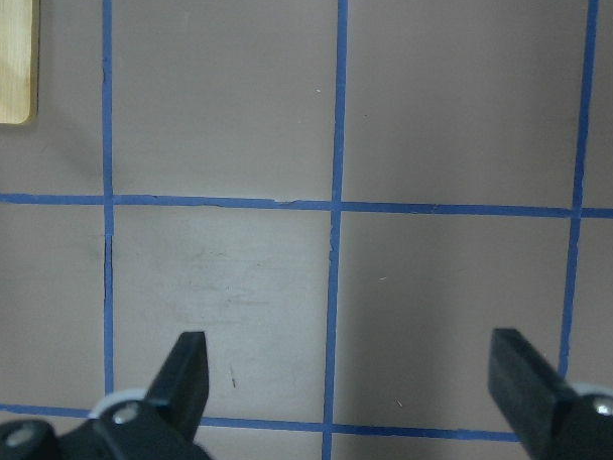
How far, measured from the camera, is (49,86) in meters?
0.488

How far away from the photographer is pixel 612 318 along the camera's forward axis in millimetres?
470

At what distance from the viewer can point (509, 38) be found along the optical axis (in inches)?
17.79

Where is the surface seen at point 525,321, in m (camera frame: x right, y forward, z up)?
(0.223, 0.476, -0.093)

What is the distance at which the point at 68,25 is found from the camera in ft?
1.577

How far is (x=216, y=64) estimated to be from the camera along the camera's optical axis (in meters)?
0.474

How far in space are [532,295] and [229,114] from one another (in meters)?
0.357

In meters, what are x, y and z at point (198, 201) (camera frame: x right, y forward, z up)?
(-0.111, 0.487, 0.030)

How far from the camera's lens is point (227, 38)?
0.471m

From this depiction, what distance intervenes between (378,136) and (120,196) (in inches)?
10.75

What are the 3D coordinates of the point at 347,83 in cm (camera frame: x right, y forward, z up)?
(4.1, 46.7, 14.6)

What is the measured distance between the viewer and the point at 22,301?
51.3 cm

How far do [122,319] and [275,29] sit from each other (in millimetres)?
340

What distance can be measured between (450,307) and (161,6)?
1.380ft

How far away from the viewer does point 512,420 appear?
127mm

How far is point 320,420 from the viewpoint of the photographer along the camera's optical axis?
0.501 m

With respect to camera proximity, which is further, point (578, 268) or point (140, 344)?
point (140, 344)

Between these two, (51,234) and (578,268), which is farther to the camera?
(51,234)

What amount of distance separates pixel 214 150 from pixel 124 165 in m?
0.096

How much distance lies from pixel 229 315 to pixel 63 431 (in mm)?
231

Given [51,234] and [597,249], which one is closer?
[597,249]
